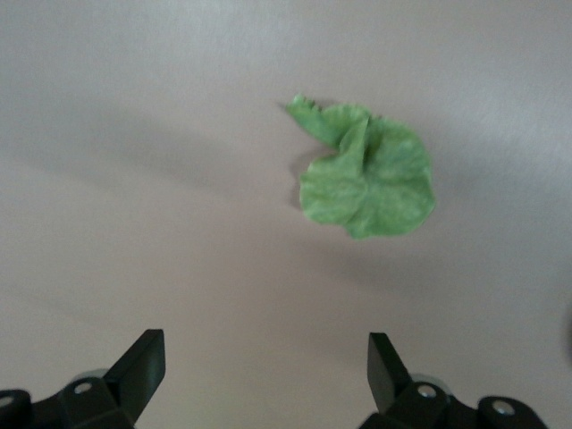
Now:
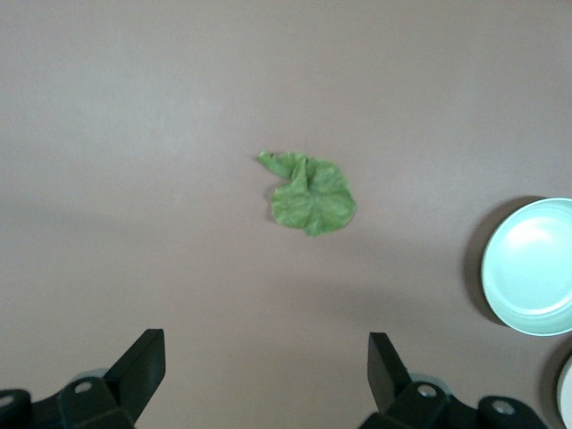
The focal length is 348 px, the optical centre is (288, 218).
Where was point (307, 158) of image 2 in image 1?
[371, 118]
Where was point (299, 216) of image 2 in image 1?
[341, 213]
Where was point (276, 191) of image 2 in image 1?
[311, 168]
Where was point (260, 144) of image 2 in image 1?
[295, 83]
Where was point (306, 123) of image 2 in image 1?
[379, 54]
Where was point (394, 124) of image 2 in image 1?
[542, 73]
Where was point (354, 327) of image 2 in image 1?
hidden
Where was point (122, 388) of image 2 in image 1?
on the gripper
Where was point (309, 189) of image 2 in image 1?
[365, 171]
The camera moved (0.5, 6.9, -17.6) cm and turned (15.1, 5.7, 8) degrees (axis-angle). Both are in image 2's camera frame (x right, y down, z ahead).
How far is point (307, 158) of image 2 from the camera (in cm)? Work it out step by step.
Same point in image 1: (371, 118)
Lens distortion: small
With the camera's turn undone = (371, 118) rotated by (-15.1, -5.7, -8) degrees = (325, 205)
Parallax in y = 205 - 158 = 47 px
Pixels from centre = 205 - 218 = -13 px
Depth = (focal length × move down - pixels from centre × move ahead) / parallax = (348 × 6.9 - (-13) × (-17.6)) / 47 = (2401.2 - 228.8) / 47 = 2172.4 / 47 = 46.2 cm
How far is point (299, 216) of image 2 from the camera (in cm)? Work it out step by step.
Same point in image 1: (341, 213)
Lens distortion: small
With the camera's turn undone = (341, 213) rotated by (-15.1, -5.7, -8) degrees = (312, 301)
Parallax in y = 301 - 216 = 85 px
Pixels from centre = 301 - 218 = 83 px
Depth = (focal length × move down - pixels from centre × move ahead) / parallax = (348 × 6.9 - 83 × (-17.6)) / 85 = (2401.2 - (-1460.8)) / 85 = 3862 / 85 = 45.4 cm
